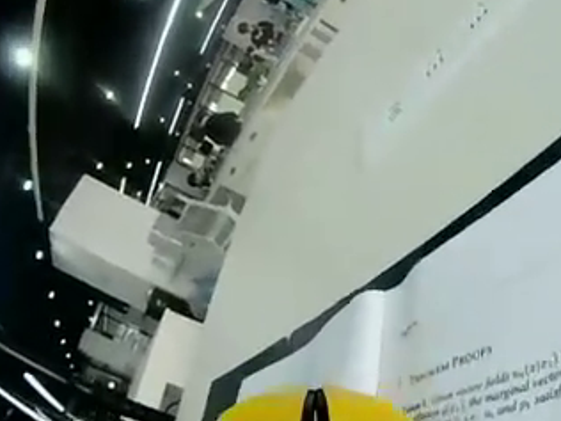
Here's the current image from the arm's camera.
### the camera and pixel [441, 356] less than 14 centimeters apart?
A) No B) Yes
B)

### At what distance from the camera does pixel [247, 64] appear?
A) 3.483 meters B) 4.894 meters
B)

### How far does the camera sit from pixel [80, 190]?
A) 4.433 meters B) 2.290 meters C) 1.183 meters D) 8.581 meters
A)

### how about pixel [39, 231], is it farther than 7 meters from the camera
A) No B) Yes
A)

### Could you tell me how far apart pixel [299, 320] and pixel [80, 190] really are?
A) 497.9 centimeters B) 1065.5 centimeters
A)

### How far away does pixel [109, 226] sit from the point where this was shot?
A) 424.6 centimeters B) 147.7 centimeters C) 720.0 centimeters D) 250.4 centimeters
A)

